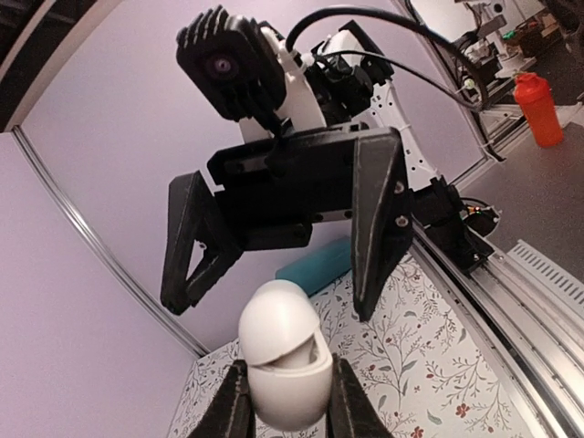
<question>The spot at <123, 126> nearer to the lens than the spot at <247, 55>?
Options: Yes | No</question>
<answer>No</answer>
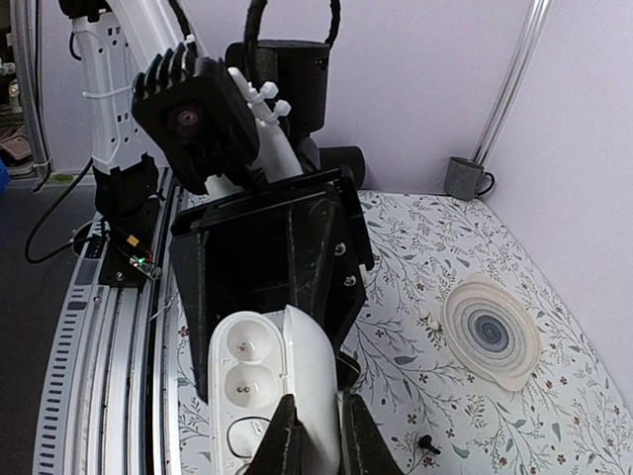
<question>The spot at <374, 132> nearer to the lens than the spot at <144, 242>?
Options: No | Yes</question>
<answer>No</answer>
